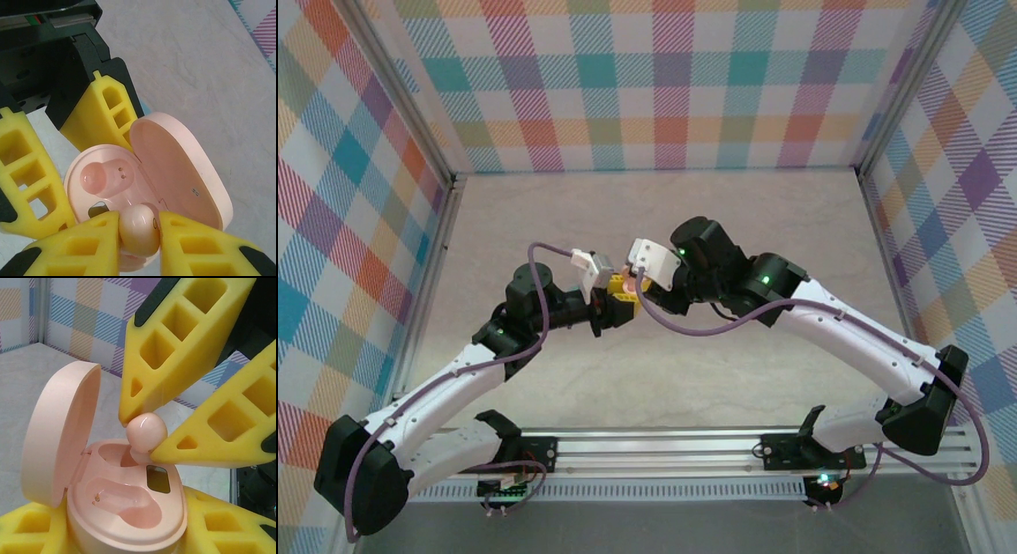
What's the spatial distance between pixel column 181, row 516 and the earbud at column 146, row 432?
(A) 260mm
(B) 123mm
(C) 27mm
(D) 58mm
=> C
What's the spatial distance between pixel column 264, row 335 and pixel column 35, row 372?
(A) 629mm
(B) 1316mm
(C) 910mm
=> A
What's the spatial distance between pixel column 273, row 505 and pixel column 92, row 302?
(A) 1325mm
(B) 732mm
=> B
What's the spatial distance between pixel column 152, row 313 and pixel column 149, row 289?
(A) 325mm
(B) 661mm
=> B
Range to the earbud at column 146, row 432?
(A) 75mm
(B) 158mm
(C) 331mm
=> A
